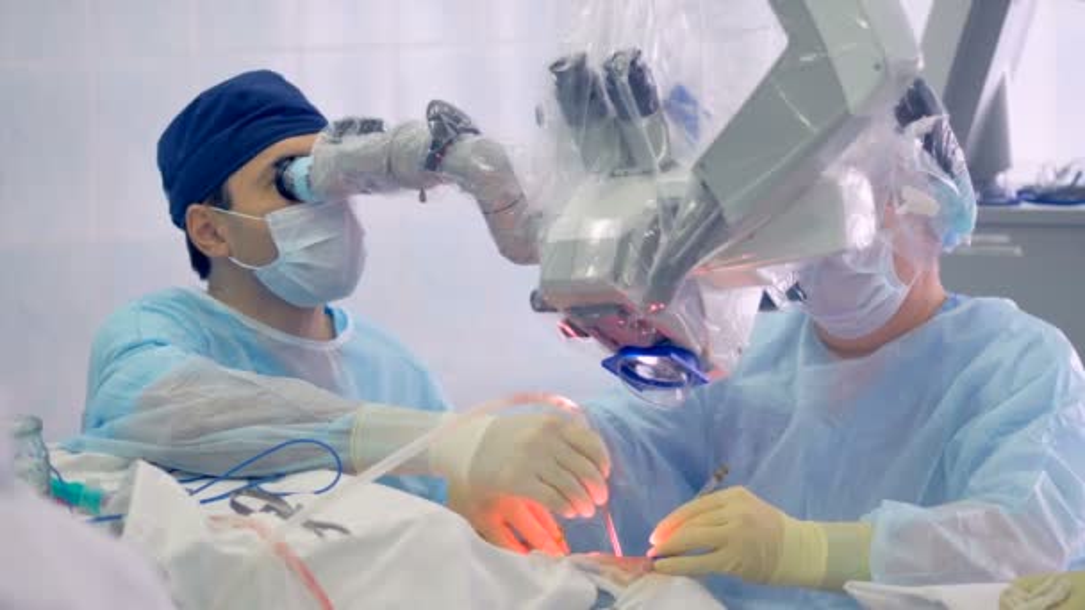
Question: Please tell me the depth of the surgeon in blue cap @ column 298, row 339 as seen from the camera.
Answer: 2.32 meters

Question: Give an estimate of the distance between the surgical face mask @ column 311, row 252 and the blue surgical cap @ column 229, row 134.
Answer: 0.20 meters

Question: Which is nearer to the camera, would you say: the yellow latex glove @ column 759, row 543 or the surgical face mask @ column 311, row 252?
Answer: the yellow latex glove

